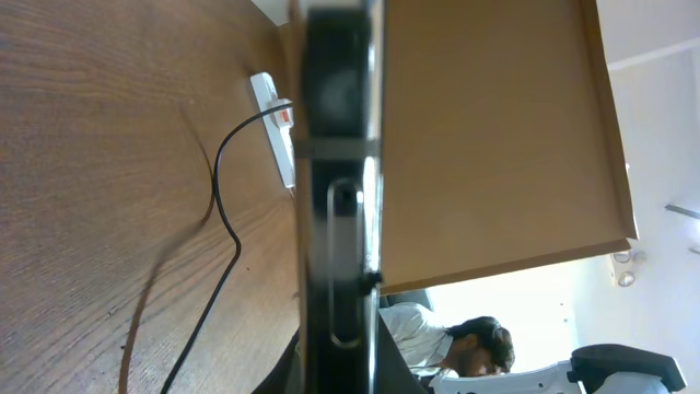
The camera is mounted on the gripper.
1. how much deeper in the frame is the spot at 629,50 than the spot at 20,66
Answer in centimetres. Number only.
214
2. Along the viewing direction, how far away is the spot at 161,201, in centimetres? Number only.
29
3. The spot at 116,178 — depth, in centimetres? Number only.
25
